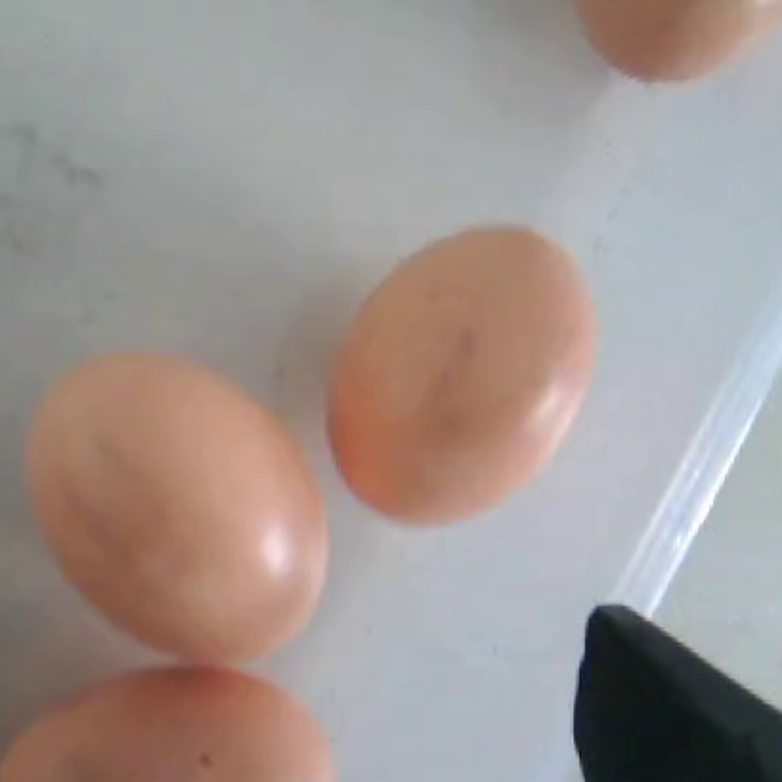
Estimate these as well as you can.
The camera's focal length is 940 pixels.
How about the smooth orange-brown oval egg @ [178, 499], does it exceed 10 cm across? no
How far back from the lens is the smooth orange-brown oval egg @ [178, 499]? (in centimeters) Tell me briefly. It's roughly 13.9 cm from the lens.
